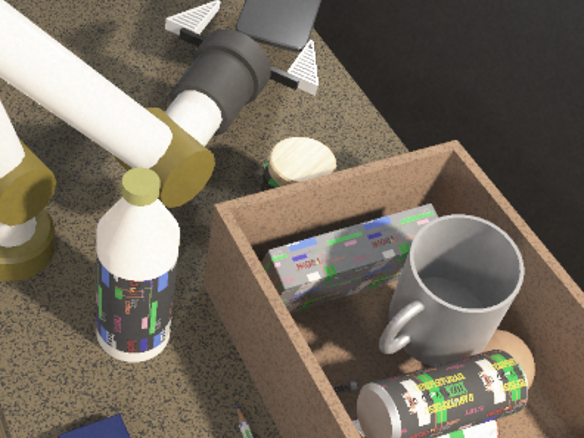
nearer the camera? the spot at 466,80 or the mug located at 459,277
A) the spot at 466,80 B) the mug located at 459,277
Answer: B
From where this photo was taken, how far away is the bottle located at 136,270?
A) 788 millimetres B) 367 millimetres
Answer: A
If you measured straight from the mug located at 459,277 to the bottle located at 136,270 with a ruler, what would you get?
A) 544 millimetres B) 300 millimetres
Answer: B
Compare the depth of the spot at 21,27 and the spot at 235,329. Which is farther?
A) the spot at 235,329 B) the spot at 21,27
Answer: A
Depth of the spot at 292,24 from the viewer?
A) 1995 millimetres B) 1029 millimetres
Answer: B
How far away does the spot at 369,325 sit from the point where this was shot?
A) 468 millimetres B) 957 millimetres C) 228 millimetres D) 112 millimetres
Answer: B
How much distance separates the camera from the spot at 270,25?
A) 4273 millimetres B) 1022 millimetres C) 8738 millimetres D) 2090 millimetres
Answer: B
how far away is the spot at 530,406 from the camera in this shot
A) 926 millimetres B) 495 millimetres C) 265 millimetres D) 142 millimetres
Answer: A
